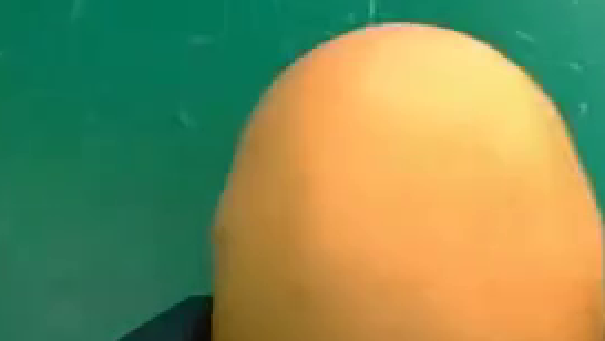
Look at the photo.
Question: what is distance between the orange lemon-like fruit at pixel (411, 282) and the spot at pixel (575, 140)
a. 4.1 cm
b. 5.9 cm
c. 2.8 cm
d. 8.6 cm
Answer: d

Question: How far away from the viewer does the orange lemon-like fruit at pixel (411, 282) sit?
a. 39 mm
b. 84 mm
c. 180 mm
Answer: b

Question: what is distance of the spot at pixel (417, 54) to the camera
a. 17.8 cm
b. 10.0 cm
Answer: b

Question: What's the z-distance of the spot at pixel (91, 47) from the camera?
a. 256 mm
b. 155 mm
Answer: b

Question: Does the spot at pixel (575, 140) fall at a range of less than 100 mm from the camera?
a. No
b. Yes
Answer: a

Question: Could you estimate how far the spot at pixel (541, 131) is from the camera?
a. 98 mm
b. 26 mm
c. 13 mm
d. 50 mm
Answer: a

